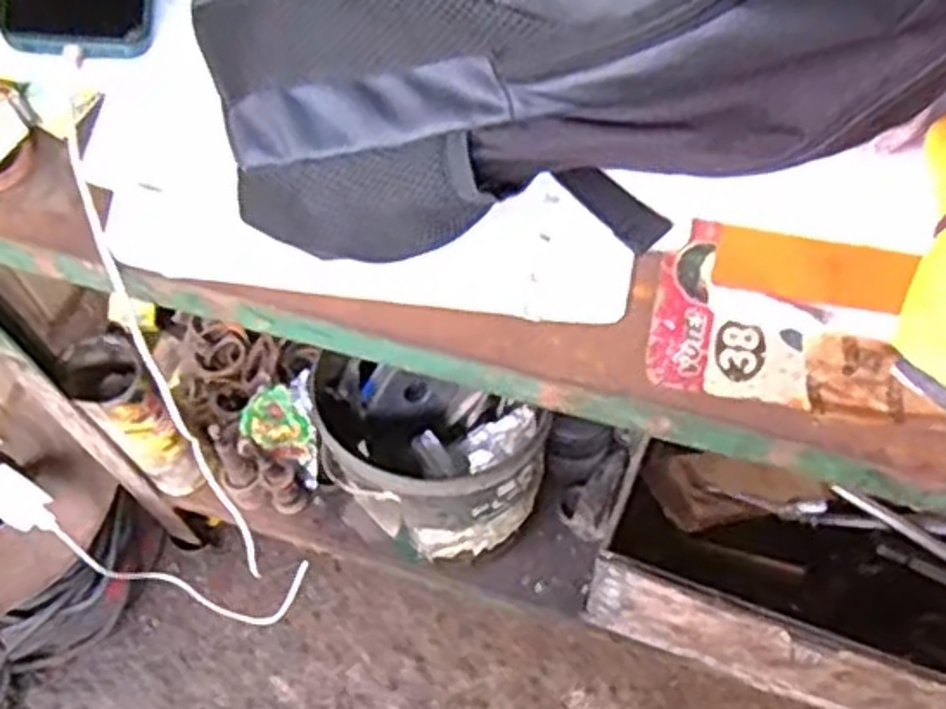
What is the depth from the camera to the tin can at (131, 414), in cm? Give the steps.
Edge pixels: (86, 339), (176, 498)
Real size across the line of sight: about 16.0 cm
Size in the image = sqrt((176 - 86)^2 + (498 - 339)^2) = 183 px
Focal length: about 980 px
Distance from the camera = focal length * real size / size in the image = 980 * 16.0 / 183 = 85.7 cm
